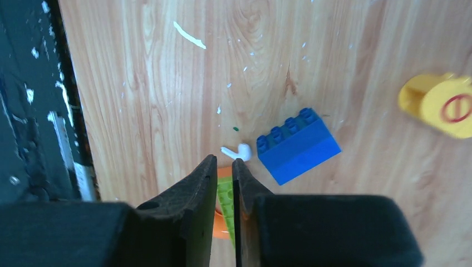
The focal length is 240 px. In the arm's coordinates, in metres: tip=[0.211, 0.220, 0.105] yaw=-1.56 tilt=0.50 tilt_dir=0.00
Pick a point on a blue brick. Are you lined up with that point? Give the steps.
Blue brick: at (298, 145)
Going straight down, the gripper lands at: (228, 116)
Offset right in the picture ≈ 0.062 m
Offset up in the picture ≈ -0.016 m
Picture right, in the arm's axes = (cos(yaw), sin(yaw)) = (cos(-1.56), sin(-1.56)) = (0.011, -1.000)
Picture up, in the arm's axes = (-sin(yaw), cos(yaw)) = (1.000, 0.011)
Move = offset right * picture right + offset up * picture up = 0.062 * (0.011, -1.000) + (-0.016) * (1.000, 0.011) = (-0.015, -0.062) m
Goal = tip + move = (0.211, 0.220) + (-0.015, -0.062) = (0.196, 0.158) m
Length of the move = sqrt((-0.015)^2 + (-0.062)^2) = 0.064 m
Lined up (within 0.02 m)? 0.064 >= 0.02, so no
